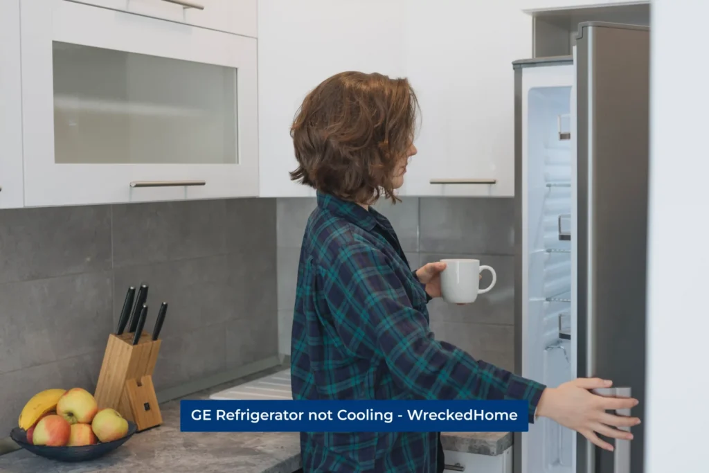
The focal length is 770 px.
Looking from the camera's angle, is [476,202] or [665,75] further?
[476,202]

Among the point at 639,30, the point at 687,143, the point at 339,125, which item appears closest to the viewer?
the point at 687,143

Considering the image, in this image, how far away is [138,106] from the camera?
163 cm

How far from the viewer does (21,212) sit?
1.70m

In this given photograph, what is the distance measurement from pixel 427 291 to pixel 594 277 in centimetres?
70

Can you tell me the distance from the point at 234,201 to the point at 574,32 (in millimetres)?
1078

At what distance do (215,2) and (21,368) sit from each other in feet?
3.04

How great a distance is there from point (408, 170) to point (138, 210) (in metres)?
0.71

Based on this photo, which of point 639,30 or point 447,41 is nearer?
point 639,30

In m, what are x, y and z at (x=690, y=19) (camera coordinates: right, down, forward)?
(0.13, -0.08, 0.30)

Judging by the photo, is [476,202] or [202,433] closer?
[202,433]

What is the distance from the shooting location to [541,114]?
1741 mm

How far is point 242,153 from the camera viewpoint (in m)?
1.89

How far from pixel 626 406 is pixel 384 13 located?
1.24 metres

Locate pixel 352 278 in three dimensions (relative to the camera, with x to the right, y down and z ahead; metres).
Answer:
(0.00, 0.07, 1.24)

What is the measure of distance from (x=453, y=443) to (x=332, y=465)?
0.43 meters

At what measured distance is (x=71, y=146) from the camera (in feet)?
4.81

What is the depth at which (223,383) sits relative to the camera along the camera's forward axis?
2.28 metres

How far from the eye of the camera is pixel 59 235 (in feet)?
5.88

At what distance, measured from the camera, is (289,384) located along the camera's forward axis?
225cm

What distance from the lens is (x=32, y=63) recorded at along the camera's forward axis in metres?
1.36

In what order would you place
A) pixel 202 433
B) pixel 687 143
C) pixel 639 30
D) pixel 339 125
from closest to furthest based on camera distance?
pixel 687 143 → pixel 639 30 → pixel 339 125 → pixel 202 433

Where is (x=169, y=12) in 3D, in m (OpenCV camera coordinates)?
(-0.39, -0.47, 1.63)
